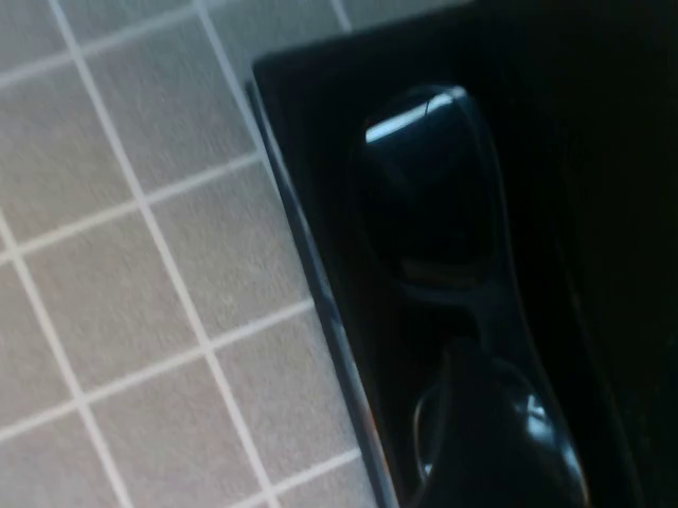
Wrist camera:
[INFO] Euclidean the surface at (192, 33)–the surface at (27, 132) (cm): 5.7
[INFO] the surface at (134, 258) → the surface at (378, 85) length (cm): 8.8
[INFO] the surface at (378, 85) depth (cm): 16.5
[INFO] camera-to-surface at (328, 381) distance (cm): 19.7
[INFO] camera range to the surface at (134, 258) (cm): 19.2
